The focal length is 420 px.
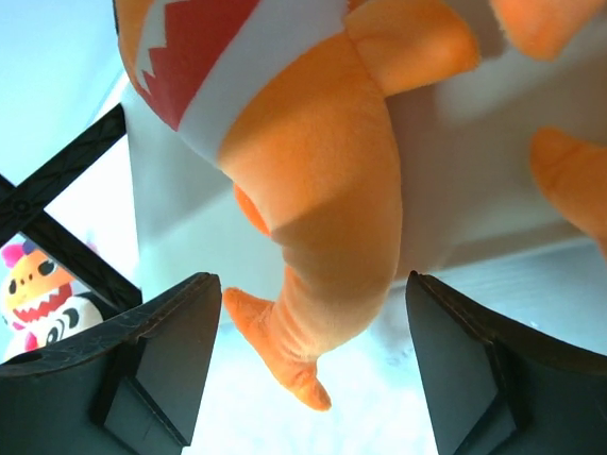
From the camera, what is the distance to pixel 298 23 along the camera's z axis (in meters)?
0.113

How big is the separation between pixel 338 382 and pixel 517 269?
122mm

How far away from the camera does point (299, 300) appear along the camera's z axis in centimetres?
14.3

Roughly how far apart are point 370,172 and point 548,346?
0.068 metres

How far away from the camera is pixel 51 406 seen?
5.7 cm

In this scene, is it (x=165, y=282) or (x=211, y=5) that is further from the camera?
(x=165, y=282)

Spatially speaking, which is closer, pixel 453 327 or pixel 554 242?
pixel 453 327

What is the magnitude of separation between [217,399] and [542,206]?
0.936ft

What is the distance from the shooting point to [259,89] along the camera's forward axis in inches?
4.69

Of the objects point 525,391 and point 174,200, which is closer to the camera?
point 525,391

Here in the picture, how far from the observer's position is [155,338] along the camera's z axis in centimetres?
9.2

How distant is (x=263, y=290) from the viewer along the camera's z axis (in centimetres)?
25.2

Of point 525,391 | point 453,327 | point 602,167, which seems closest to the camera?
point 525,391

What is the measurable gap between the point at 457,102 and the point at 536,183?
1.67 inches

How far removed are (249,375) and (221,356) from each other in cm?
3.8

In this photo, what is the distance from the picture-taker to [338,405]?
0.237 meters

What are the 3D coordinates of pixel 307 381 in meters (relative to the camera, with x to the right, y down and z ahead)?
(0.002, 0.061, 0.167)

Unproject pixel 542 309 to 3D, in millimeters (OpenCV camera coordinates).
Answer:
(91, 31, 157)

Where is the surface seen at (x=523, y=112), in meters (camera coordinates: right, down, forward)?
(0.079, -0.041, 0.147)

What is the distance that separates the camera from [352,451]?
0.230m

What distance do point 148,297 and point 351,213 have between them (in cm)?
28.3

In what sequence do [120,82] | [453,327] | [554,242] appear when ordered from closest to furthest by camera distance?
1. [453,327]
2. [554,242]
3. [120,82]

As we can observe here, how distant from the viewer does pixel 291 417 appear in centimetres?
26.8
